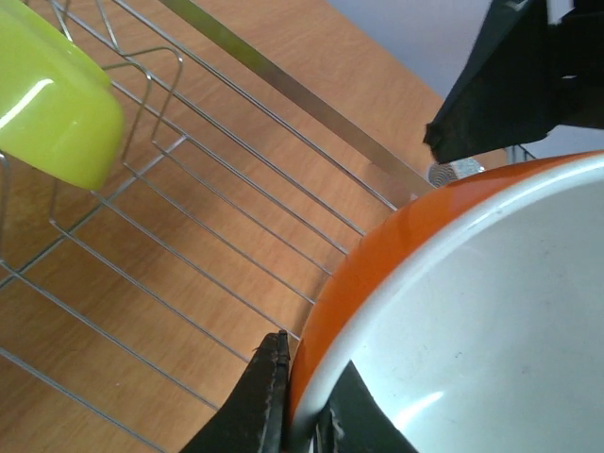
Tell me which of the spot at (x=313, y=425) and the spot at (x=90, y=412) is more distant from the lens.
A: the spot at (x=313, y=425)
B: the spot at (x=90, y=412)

B

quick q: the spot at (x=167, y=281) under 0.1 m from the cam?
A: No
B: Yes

A

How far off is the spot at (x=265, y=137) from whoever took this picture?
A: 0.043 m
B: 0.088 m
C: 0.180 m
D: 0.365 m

D

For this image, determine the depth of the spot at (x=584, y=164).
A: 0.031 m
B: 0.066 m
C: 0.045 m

B

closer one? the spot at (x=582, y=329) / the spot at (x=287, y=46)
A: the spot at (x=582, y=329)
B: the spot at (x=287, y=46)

A

